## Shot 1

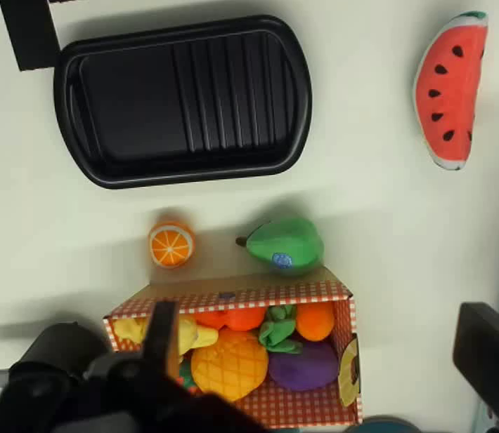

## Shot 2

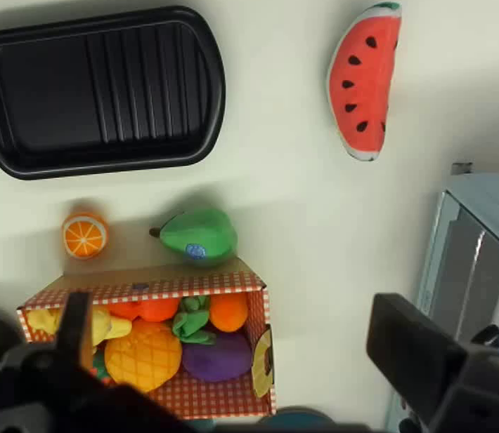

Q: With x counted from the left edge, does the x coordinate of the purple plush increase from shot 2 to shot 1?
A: yes
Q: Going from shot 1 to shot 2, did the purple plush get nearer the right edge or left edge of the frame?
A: left edge
